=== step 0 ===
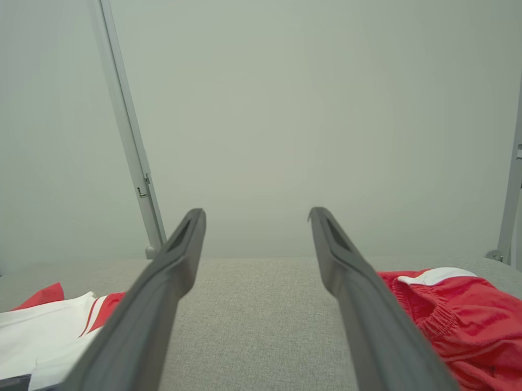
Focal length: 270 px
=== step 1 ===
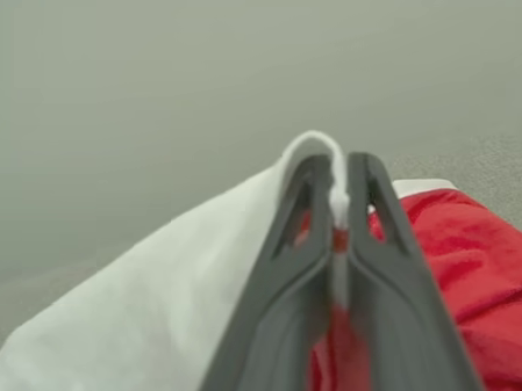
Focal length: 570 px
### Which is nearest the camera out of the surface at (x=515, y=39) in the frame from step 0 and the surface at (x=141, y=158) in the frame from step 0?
The surface at (x=515, y=39) in the frame from step 0.

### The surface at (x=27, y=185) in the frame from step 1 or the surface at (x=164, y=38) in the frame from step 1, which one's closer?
The surface at (x=164, y=38) in the frame from step 1.

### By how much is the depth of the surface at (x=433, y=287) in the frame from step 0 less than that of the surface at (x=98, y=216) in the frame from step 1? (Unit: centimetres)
46.8 centimeters.

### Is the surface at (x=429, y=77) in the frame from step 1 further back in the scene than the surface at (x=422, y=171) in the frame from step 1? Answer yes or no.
Yes.

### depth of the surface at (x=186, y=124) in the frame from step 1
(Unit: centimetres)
68.4 centimeters.

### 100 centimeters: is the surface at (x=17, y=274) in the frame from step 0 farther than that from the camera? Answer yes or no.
No.

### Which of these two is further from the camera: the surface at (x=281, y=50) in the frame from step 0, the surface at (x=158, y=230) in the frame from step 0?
The surface at (x=158, y=230) in the frame from step 0.

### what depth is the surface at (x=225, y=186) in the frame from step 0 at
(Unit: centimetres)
75.3 centimeters.

